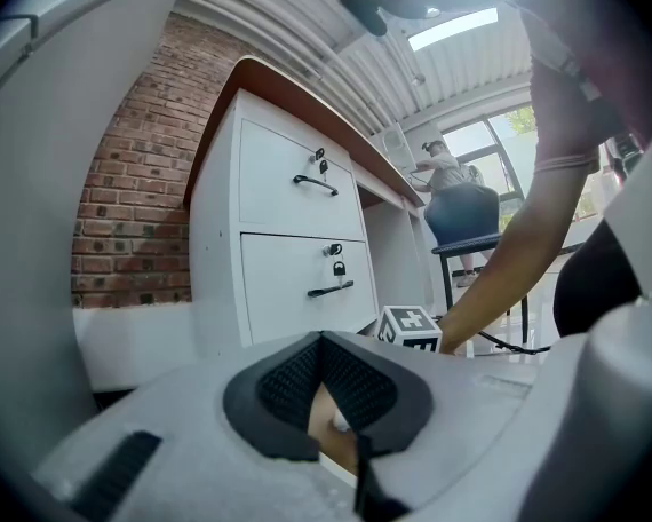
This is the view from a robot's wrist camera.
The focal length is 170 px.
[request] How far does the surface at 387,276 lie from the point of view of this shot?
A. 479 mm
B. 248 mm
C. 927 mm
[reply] C.
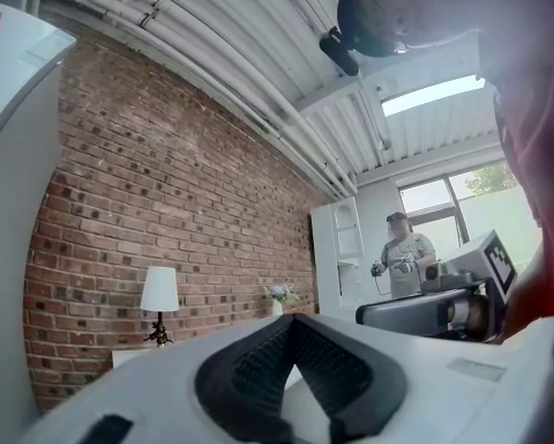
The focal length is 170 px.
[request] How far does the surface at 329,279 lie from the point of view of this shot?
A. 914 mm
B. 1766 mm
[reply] B.
